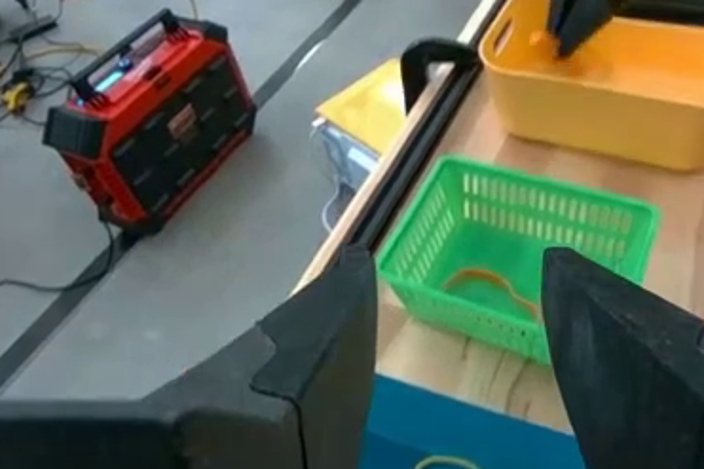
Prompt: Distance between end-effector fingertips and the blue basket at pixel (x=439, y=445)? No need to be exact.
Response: Something like 10in.

